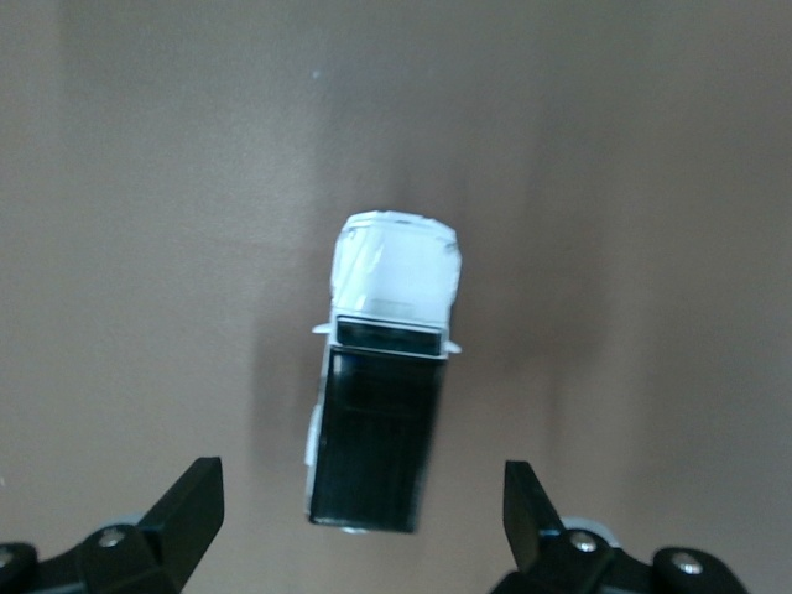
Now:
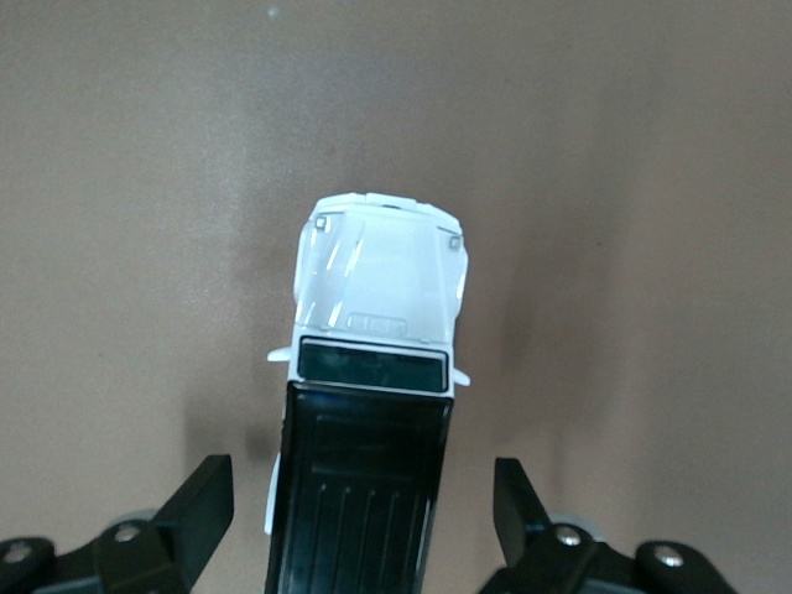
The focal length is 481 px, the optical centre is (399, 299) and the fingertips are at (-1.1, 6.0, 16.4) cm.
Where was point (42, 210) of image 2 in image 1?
[141, 222]
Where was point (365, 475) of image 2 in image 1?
[382, 413]
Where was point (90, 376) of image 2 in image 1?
[176, 346]
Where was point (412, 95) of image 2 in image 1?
[420, 135]
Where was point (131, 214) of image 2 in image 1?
[209, 225]
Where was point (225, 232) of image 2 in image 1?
[278, 238]
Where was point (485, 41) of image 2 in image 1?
[478, 94]
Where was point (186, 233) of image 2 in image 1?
[248, 239]
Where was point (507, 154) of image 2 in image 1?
[499, 181]
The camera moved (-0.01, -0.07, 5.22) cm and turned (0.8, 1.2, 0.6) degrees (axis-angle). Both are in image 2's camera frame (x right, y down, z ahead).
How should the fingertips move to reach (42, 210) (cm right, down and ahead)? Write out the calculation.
Match in image 1: (141, 222)
Lens distortion: small
With the camera's turn undone = (141, 222) rotated by (-0.8, -1.2, -0.6) degrees = (128, 231)
Parallax in x = 128 - 42 = 86 px
Pixels from centre = 128 - 399 = -271 px
Depth = (focal length * move right - pixels from centre * move ahead) / parallax = (481 * (-0.01) - (-271) * 5.22) / 86 = (-4.81 - (-1414.62)) / 86 = 1409.81 / 86 = 16.4 cm
Right of the camera = (x - centre x) * depth / focal length = (42 - 399) * 16.4 / 481 = -12.2 cm
Down from the camera = (y - centre y) * depth / focal length = (210 - 299) * 16.4 / 481 = -3.0 cm
Offset = (right, down, depth) - fingertips = (-12.2, -3.0, 16.4) - (-1.1, 6.0, 16.4) = (-11.1, -9.0, 0.0) cm
Is that point where the fingertips would close? no
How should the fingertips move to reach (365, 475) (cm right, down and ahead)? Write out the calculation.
Match in image 1: (382, 413)
Lens distortion: small
With the camera's turn undone = (382, 413) rotated by (-0.8, -1.2, -0.6) degrees = (373, 420)
Parallax in y = 420 - 475 = -55 px
Pixels from centre = 420 - 299 = 121 px
Depth = (focal length * move down - pixels from centre * move ahead) / parallax = (481 * (-0.07) - 121 * 5.22) / (-55) = (-33.67 - 631.62) / (-55) = -665.29 / (-55) = 12.1 cm
Right of the camera = (x - centre x) * depth / focal length = (365 - 399) * 12.1 / 481 = -0.9 cm
Down from the camera = (y - centre y) * depth / focal length = (475 - 299) * 12.1 / 481 = 4.4 cm
Offset = (right, down, depth) - fingertips = (-0.9, 4.4, 12.1) - (-1.1, 6.0, 16.4) = (0.2, -1.6, -4.3) cm
Is that point where the fingertips would close? no
